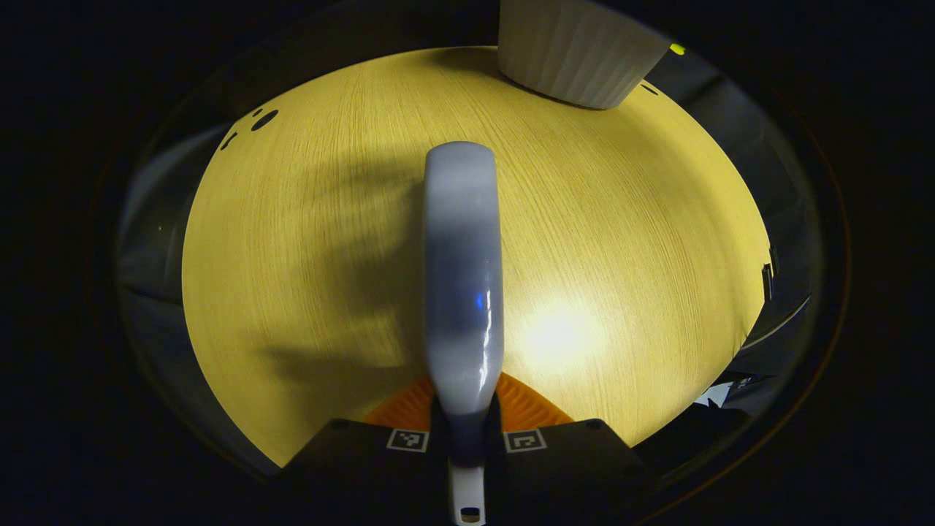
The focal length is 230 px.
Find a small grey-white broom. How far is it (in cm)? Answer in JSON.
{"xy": [464, 277], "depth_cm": 11.0}
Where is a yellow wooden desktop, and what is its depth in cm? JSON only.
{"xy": [621, 219], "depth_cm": 17.3}
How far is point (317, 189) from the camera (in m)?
0.163
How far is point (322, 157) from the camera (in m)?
0.168
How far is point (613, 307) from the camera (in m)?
0.161
